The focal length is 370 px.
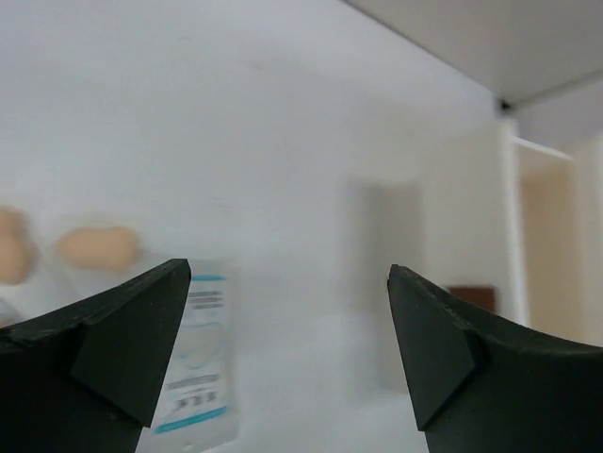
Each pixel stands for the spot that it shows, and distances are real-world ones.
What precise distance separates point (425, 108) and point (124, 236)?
0.476 metres

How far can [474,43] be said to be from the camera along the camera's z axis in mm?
591

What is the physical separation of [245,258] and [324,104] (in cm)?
22.0

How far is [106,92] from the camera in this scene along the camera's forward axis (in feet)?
1.060

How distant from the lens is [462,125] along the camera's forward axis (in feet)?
2.049

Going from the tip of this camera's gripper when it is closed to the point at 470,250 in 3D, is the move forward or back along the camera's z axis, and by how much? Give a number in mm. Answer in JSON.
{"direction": "forward", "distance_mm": 135}

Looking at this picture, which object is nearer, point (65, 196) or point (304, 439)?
point (65, 196)

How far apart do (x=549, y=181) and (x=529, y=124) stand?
48.7 cm

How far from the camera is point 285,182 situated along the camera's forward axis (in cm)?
41.7

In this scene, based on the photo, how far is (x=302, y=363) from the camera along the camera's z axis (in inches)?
16.01

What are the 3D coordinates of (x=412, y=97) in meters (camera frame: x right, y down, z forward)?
(0.168, -0.200, 0.559)

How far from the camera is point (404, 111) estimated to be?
54.6cm

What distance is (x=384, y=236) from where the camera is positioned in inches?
19.52

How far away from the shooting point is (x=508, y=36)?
0.569m

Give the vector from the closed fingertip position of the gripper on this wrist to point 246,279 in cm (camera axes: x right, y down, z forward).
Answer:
(-5.0, 3.4, 23.0)

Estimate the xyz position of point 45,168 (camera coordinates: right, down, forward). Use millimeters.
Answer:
(-204, -49, 293)

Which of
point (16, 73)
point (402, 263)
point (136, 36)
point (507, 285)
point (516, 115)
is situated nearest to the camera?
point (507, 285)

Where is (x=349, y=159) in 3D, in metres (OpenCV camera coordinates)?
(0.061, -0.091, 0.474)

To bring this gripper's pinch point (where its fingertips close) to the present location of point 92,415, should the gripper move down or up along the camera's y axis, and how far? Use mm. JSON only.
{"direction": "down", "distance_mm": 26}

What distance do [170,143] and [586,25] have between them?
1.997 ft

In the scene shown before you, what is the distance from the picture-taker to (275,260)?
0.400m

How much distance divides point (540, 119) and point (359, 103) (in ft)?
1.490

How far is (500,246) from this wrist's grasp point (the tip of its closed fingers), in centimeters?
18.8

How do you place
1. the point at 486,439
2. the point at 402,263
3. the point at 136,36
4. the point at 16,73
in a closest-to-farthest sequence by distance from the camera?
the point at 486,439
the point at 16,73
the point at 136,36
the point at 402,263

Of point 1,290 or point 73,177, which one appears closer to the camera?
point 1,290

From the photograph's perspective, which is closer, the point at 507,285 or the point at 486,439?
the point at 486,439

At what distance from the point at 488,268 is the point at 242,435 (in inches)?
10.88
